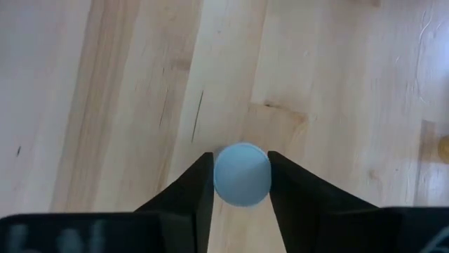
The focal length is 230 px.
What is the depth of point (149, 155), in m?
0.149
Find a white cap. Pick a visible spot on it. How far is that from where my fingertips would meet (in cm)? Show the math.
Where the fingertips would meet: pixel (245, 164), depth ~ 10.9 cm
White cap: pixel (242, 169), depth ~ 9.3 cm
Forward = object depth - fingertip depth = 9.3 - 10.9 = -1.6 cm
Right of the fingertips ~ -0.3 cm
Down from the fingertips ~ -0.1 cm
Total distance = sqrt(forward**2 + right**2 + down**2) = sqrt((-1.6)**2 + (-0.3)**2 + (-0.1)**2) = 1.6 cm
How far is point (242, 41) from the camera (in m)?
0.160
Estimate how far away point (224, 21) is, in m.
0.160
